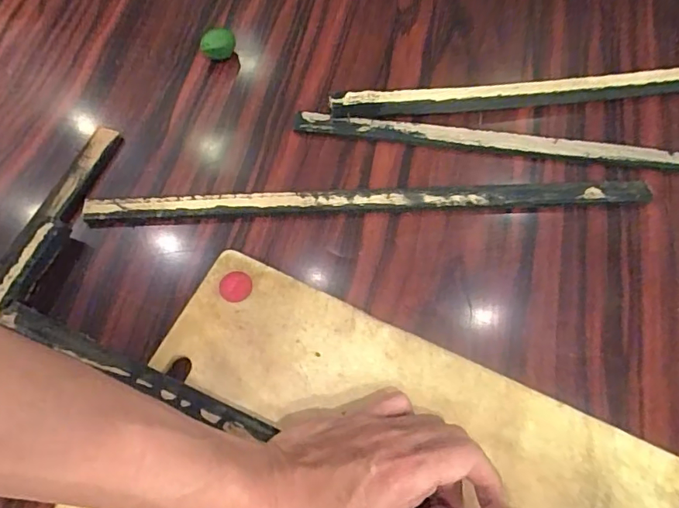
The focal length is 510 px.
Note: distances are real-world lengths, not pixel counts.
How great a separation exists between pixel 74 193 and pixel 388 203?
25.7cm

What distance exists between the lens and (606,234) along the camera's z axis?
1.332ft

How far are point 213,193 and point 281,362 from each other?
158 mm

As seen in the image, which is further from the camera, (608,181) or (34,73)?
(34,73)

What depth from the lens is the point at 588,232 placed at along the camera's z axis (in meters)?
0.405

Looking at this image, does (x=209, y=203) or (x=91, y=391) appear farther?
(x=209, y=203)

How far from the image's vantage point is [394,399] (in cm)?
32.2

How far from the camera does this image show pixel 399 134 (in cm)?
43.9

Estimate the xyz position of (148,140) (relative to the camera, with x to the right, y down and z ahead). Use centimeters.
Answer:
(-17.0, -10.1, 44.9)

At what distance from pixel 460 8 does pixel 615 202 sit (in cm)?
24.6

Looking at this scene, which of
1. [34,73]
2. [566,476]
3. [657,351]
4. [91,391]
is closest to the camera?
[91,391]

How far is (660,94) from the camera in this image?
465mm

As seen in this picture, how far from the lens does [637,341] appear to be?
37.1 centimetres

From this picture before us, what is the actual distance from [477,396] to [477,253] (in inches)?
4.37

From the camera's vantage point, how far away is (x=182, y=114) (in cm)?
46.0

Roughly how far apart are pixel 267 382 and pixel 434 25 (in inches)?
14.76

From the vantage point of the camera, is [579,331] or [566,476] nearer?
[566,476]

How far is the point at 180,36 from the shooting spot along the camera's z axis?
0.477 metres

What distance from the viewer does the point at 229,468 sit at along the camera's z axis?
0.821 feet

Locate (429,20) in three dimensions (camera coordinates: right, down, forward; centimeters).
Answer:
(8.9, -23.0, 49.8)

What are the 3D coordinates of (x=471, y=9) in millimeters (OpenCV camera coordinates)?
(132, -244, 506)

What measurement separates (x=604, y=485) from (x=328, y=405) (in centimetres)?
18.1

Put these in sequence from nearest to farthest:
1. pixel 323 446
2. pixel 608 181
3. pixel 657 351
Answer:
pixel 323 446
pixel 657 351
pixel 608 181
